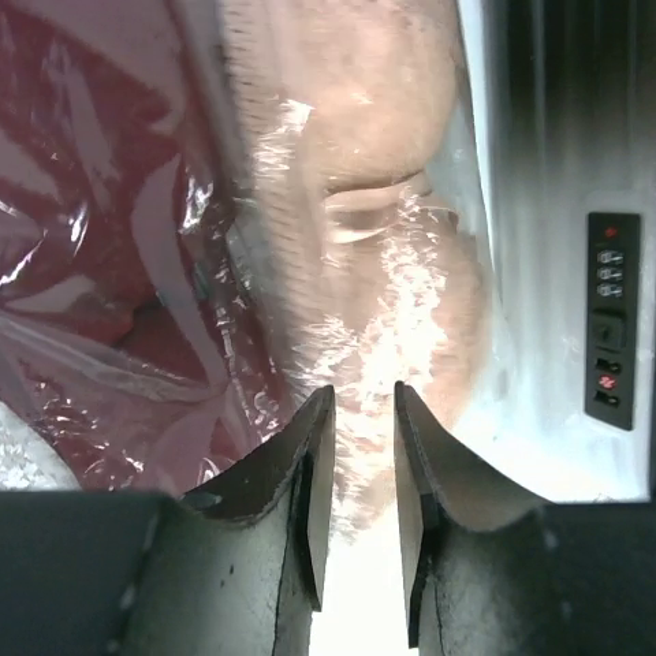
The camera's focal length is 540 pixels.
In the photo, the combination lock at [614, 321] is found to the right of the gripper.
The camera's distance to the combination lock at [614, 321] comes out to 234 millimeters.
